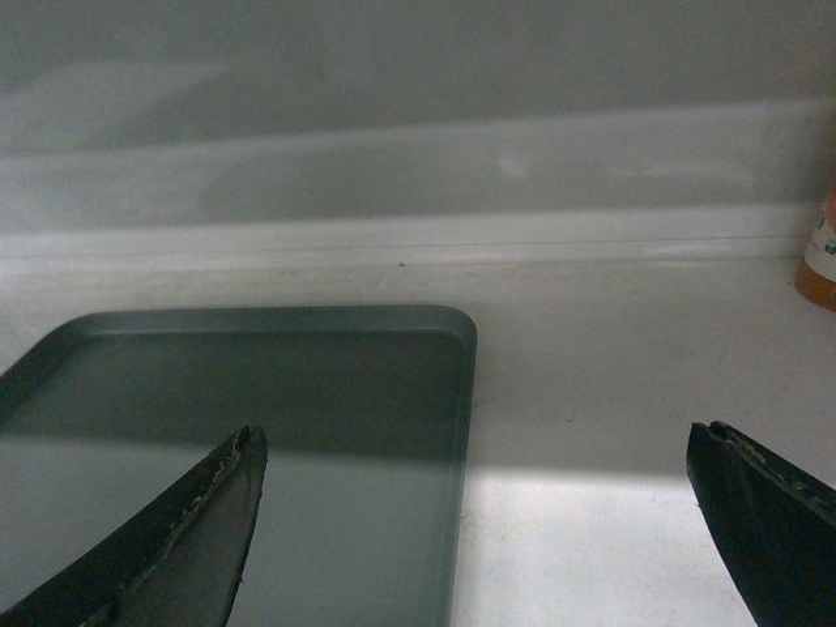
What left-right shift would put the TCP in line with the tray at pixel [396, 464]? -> The left/right gap between the gripper fingers and the tray at pixel [396, 464] measures 0.028 m left.
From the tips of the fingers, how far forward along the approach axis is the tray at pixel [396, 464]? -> Along the tool axis, the tray at pixel [396, 464] sits beyond the tool tip by 0.135 m.
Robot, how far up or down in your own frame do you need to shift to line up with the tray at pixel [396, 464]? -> The gripper-frame vertical offset from the gripper line to the tray at pixel [396, 464] comes out to 0.143 m down.
